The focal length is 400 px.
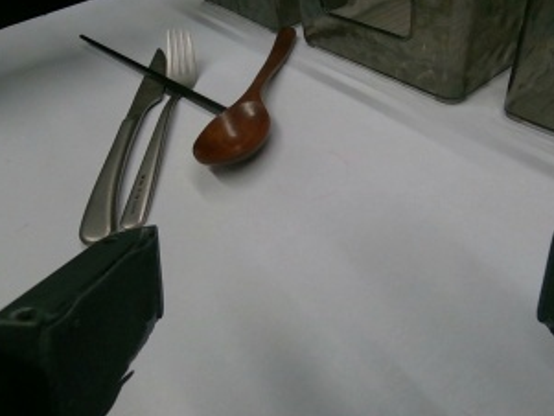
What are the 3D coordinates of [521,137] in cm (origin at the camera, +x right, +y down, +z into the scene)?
(12.8, -3.7, 19.8)

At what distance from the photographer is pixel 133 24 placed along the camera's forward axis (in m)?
0.429

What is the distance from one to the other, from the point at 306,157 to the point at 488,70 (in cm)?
12.4

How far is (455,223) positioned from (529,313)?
0.158ft

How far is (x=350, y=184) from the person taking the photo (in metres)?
0.203

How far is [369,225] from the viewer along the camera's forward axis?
0.183 m

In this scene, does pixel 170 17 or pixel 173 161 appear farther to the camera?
pixel 170 17

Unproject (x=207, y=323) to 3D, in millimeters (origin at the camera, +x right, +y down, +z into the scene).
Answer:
(-28, 47, 167)

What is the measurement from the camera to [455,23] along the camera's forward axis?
20.4 cm

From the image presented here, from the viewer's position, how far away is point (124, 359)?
0.075 m

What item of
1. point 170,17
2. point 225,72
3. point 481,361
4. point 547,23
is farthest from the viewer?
point 170,17

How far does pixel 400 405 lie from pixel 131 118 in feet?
0.813

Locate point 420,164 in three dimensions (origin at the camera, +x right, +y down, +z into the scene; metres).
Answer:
(0.074, -0.022, 0.201)

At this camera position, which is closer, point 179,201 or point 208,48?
point 179,201

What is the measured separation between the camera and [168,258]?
0.645 feet

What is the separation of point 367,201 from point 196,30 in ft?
0.924

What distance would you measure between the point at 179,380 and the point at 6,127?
0.273 meters

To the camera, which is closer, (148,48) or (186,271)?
(186,271)

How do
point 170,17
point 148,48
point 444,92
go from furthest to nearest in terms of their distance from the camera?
point 170,17 → point 148,48 → point 444,92

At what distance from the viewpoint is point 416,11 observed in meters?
0.216

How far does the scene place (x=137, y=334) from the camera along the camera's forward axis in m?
0.079

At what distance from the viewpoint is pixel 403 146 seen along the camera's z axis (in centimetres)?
21.4

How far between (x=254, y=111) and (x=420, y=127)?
9.6 centimetres
